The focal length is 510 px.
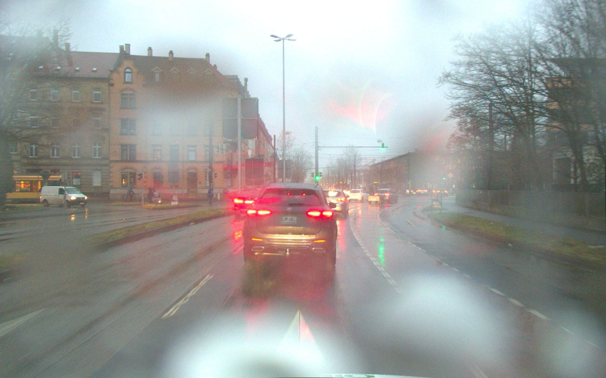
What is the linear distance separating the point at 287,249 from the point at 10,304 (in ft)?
14.2

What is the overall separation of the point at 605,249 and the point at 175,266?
10.1 m

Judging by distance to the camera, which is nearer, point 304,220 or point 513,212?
point 304,220

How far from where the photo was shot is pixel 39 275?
9078 mm

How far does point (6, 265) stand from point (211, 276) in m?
3.51

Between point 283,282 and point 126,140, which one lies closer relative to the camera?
point 283,282

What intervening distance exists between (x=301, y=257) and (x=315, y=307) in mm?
883

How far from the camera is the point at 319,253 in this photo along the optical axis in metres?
9.17

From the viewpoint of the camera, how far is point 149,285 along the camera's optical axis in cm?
832

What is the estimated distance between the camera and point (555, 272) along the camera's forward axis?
1000 centimetres

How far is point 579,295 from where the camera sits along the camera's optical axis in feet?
25.8

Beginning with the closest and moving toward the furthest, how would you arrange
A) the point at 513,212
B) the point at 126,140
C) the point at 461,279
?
the point at 461,279
the point at 513,212
the point at 126,140

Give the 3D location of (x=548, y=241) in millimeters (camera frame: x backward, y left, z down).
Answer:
(-14577, -6886, 1515)

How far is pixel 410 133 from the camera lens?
30885 millimetres

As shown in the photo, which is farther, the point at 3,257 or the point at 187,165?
the point at 187,165

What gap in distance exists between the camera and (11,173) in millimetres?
36127

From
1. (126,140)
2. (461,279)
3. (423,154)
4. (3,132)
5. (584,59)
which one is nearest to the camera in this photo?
(461,279)

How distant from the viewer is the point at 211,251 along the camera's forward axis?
912 cm

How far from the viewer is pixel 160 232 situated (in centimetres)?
1711

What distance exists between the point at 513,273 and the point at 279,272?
14.7ft

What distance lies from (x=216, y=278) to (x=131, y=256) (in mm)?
3695

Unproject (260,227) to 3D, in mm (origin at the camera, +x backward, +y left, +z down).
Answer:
(-9265, 858, 715)

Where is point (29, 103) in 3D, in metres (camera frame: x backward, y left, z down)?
(-37.31, 20.37, -5.77)
